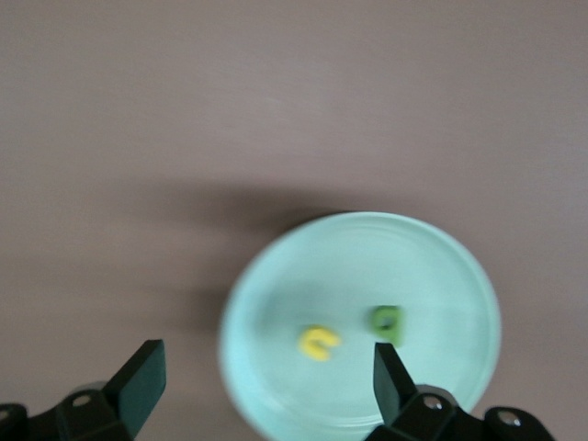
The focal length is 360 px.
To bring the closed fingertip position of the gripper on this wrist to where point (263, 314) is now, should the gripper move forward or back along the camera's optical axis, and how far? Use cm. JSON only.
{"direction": "forward", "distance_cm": 10.1}

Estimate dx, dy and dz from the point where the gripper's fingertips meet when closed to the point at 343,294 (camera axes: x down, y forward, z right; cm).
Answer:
(-0.6, 10.2, 4.6)

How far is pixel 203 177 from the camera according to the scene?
25.5cm

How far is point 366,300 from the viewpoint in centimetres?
26.8

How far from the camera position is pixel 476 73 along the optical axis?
0.246 metres

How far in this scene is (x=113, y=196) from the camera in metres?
0.257

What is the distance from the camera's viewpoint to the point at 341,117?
0.250 metres

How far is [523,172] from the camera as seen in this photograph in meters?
0.259

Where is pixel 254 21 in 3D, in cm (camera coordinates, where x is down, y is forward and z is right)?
(-13.5, 23.8, -2.8)

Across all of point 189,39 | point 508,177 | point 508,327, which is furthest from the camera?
point 508,327

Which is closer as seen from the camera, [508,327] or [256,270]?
[256,270]

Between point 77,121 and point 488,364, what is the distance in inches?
13.48

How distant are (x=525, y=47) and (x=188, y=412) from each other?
373mm

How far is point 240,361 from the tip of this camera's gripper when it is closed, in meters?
0.113

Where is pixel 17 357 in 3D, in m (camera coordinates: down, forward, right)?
(0.107, 0.277, -0.219)

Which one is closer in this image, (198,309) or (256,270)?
(256,270)

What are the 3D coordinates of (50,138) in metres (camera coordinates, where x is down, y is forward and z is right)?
(-0.059, 0.248, -0.174)

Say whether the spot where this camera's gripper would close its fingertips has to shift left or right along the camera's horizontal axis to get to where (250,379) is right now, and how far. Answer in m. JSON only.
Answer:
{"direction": "left", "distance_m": 0.024}

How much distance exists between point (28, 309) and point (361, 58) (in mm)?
309

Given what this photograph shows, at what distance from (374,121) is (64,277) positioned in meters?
0.257

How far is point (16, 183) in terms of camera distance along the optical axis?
254mm

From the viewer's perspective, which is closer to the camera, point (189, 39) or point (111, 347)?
point (189, 39)

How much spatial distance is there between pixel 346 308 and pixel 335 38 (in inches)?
7.58

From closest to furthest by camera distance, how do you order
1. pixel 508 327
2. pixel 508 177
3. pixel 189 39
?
pixel 189 39
pixel 508 177
pixel 508 327

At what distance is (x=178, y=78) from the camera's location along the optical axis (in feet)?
0.798

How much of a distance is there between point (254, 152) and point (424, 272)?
0.502ft

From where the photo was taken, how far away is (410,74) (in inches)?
9.67
